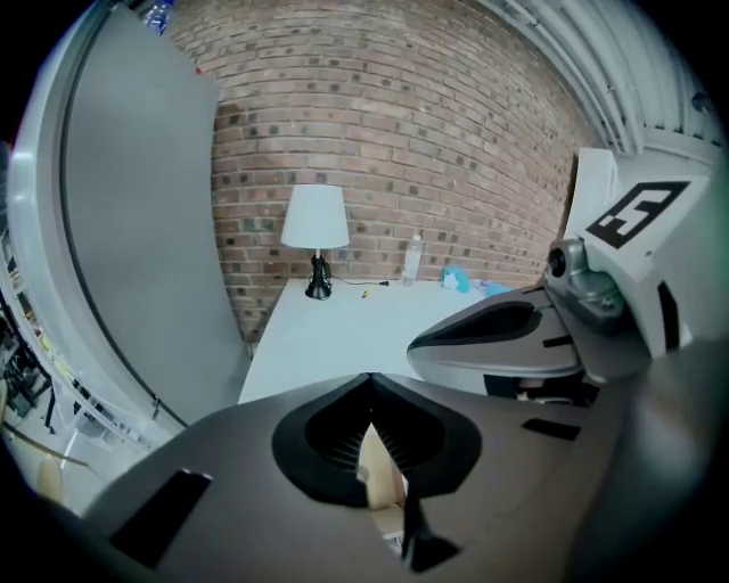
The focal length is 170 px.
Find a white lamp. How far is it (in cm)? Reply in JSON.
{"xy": [316, 233], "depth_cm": 44.8}
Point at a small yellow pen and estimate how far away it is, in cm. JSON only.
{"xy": [365, 294], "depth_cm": 65.2}
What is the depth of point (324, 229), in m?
0.46
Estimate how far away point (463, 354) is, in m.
0.09
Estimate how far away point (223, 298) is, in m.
0.58
